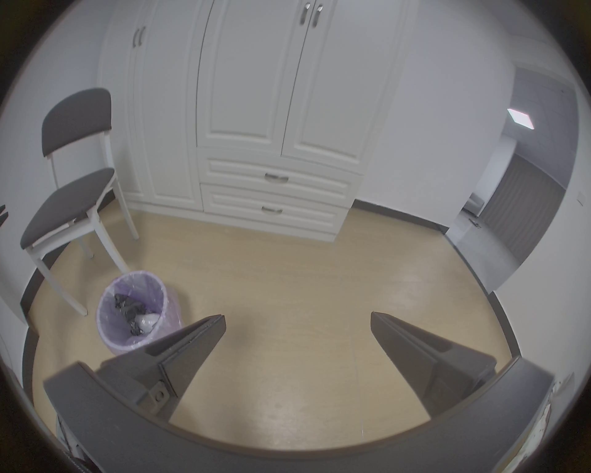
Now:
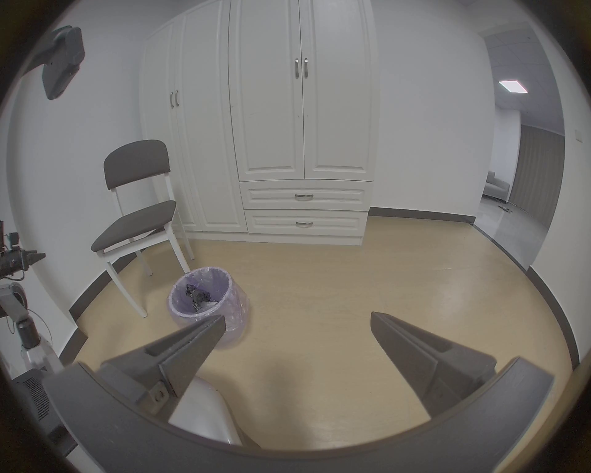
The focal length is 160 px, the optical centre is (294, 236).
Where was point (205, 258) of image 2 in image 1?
[151, 238]
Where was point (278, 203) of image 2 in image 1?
[243, 180]
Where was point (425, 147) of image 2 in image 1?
[422, 149]
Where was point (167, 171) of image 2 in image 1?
[108, 129]
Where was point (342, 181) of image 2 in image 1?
[328, 168]
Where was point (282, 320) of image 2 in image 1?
[234, 333]
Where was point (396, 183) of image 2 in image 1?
[381, 178]
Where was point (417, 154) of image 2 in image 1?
[412, 153]
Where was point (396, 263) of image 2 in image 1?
[367, 269]
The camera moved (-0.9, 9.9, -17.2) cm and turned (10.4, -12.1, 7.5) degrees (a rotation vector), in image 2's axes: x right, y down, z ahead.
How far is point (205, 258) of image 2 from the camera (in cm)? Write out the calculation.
Match in image 1: (151, 238)
Lens distortion: too large to triangulate
Depth by eye ≈ 100.8 cm
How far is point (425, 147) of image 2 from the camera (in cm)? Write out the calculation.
Match in image 1: (422, 149)
Lens distortion: too large to triangulate
Depth by eye ≈ 106.7 cm
